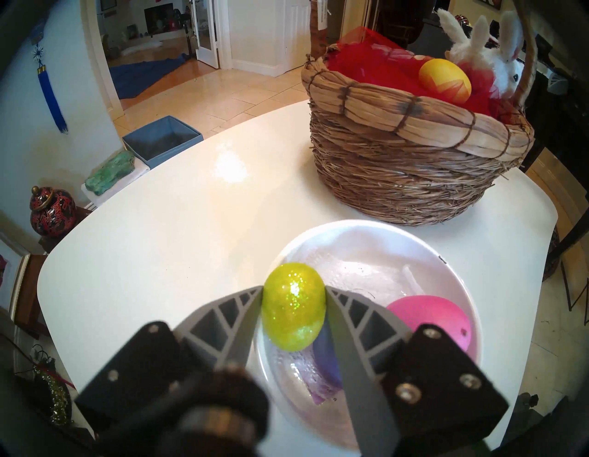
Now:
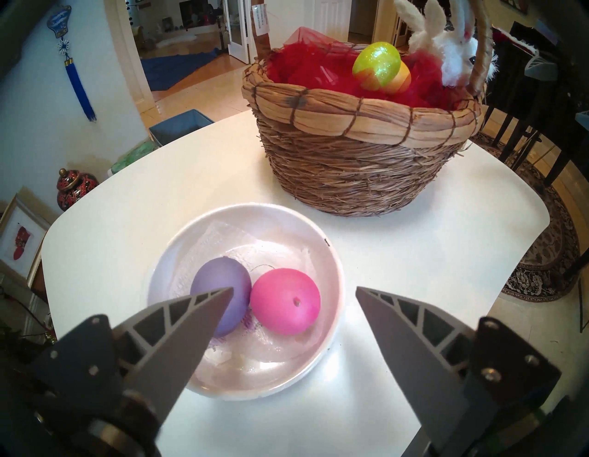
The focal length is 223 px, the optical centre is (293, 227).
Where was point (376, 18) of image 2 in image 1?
[343, 21]
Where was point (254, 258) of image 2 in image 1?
[344, 282]
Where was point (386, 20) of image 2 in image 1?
[353, 22]
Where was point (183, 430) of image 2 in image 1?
out of view
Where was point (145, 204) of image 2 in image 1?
[175, 226]
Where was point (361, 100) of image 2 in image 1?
[473, 113]
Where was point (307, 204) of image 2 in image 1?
[370, 216]
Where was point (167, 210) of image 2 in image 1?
[208, 232]
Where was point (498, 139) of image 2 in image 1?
hidden
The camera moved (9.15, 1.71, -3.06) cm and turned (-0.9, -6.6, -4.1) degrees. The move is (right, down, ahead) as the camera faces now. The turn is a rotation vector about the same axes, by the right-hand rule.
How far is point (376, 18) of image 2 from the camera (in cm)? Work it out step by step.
In image 1: (343, 21)
Lens distortion: too large to triangulate
Depth ≈ 325.0 cm
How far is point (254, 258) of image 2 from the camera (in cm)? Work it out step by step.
In image 1: (344, 282)
Lens distortion: small
Corrected for the turn = (344, 282) rotated by (0.9, 6.6, 4.1) degrees = (367, 285)
Disparity in x = 367 − 254 = 113 px
Pixels from centre = 367 − 293 = 74 px
Depth = (focal length × move right − pixels from centre × move ahead) / disparity = (223 × 9.15 − 74 × (-3.06)) / 113 = (2040.45 − (-226.44)) / 113 = 2266.89 / 113 = 20.1 cm
